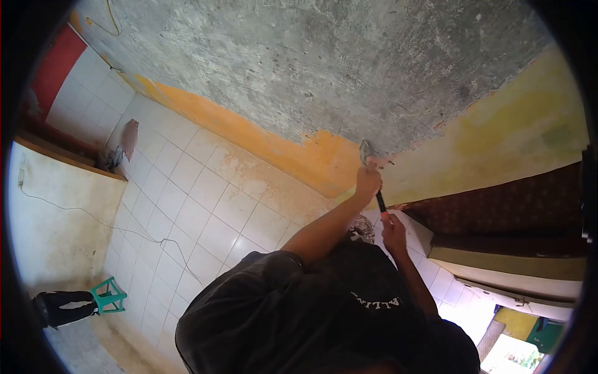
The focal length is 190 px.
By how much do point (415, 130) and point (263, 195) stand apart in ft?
4.164

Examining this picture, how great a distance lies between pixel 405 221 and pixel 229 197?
1487 millimetres

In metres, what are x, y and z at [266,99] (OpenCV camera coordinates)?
(-0.119, -0.307, 0.572)

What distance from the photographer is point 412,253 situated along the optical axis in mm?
1479

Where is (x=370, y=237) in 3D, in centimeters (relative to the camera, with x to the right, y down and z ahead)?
(53.7, 35.0, 142.3)

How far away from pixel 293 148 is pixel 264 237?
79.7cm

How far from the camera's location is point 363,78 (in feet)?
0.974

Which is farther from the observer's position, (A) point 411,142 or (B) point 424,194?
(B) point 424,194

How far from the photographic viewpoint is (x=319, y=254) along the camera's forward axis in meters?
0.401

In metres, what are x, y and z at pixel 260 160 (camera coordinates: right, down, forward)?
(-0.341, -0.264, 1.512)

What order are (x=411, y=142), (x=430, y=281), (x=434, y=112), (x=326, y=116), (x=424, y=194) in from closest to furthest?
(x=434, y=112) → (x=411, y=142) → (x=326, y=116) → (x=424, y=194) → (x=430, y=281)

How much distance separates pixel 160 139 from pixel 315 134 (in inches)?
70.46

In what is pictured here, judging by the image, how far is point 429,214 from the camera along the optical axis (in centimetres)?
135.2

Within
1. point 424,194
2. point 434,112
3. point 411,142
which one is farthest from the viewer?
point 424,194

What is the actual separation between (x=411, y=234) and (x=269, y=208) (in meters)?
1.235

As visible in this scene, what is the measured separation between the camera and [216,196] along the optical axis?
1.470 m

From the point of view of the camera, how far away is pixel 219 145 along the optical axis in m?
1.553

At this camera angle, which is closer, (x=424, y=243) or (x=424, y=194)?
(x=424, y=194)

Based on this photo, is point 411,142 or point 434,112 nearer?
point 434,112

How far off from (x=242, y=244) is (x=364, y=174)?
120.7 centimetres

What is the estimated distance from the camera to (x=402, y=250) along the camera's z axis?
46.6 cm

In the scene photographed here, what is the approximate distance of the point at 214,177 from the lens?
149.3cm

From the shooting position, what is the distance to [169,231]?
1.396 m
